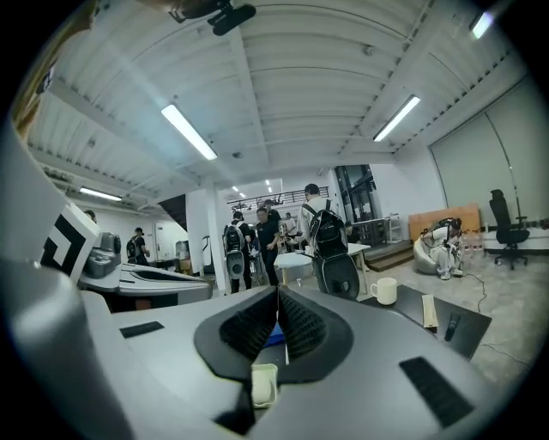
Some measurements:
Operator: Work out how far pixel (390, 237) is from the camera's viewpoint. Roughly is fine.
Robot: 3.28 meters
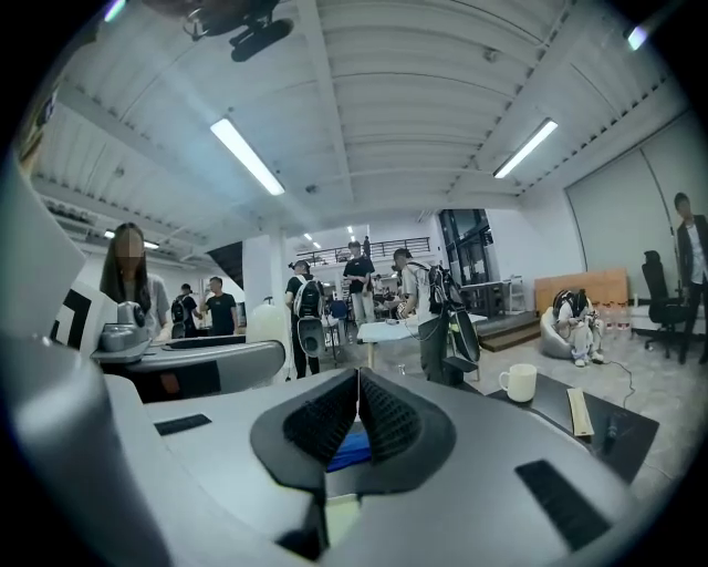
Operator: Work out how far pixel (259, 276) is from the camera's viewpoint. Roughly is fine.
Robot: 3.52 meters
